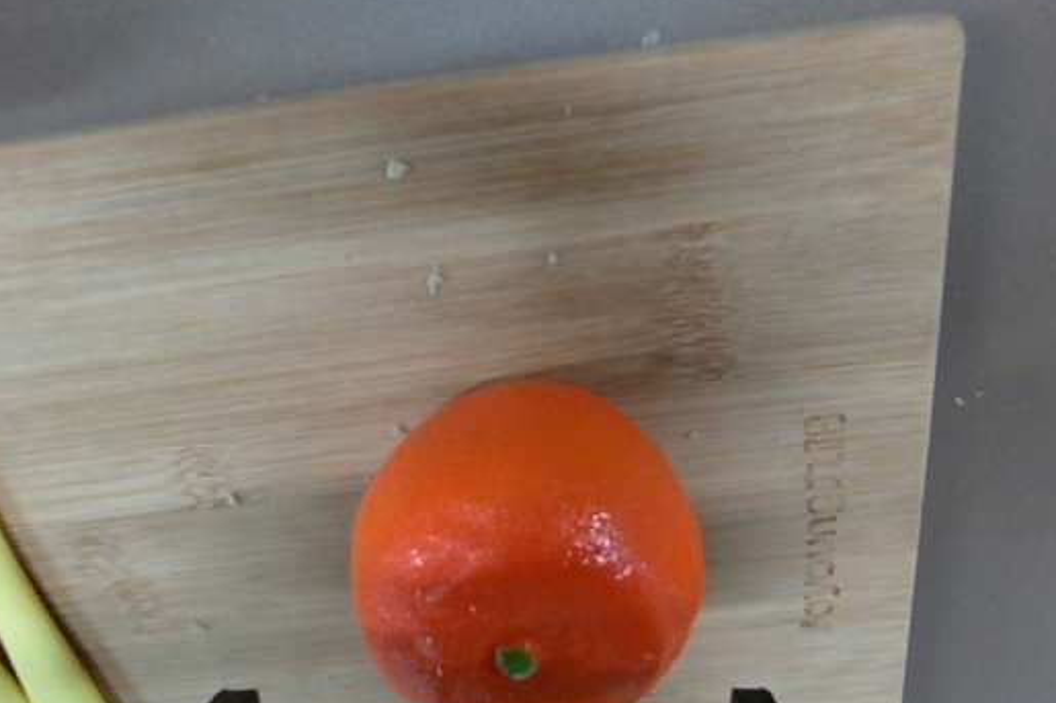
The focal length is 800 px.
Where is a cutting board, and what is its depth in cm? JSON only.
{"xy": [501, 214], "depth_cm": 16.7}
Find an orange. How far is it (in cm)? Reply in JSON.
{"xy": [530, 558], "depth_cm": 14.1}
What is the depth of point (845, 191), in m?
0.17
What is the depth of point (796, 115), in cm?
15.8
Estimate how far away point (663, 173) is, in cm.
16.3
